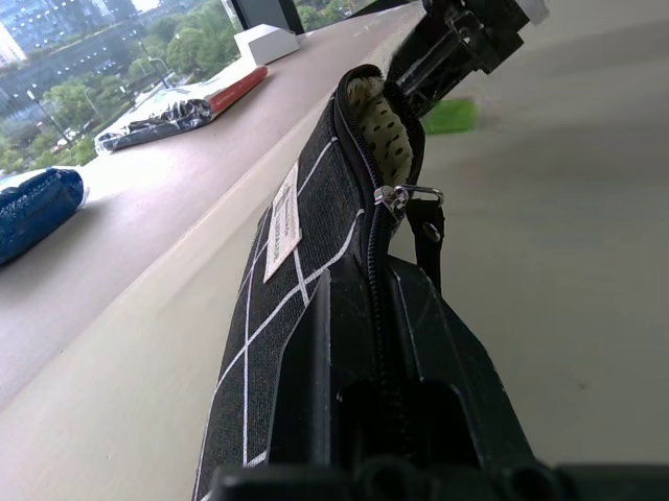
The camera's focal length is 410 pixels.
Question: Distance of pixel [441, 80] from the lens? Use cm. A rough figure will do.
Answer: 18

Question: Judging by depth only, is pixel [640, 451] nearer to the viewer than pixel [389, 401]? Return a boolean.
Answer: False

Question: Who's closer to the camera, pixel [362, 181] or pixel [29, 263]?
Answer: pixel [362, 181]

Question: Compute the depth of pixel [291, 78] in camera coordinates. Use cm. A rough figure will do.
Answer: 48

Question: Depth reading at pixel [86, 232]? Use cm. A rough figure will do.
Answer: 33

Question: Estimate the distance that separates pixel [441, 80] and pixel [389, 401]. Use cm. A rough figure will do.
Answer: 16

